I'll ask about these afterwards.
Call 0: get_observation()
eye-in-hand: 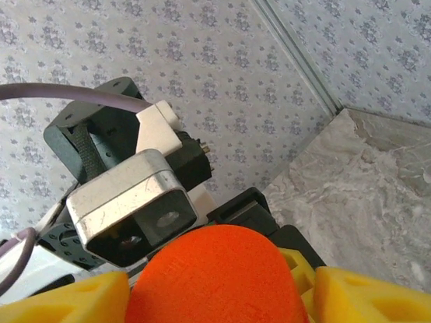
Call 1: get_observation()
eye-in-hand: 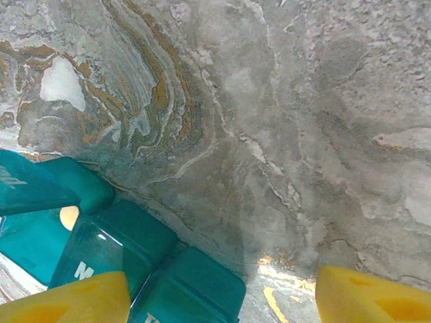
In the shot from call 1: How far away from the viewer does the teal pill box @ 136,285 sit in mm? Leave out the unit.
91
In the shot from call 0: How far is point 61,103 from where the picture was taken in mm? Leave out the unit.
691
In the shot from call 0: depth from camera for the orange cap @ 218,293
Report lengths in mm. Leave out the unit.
81
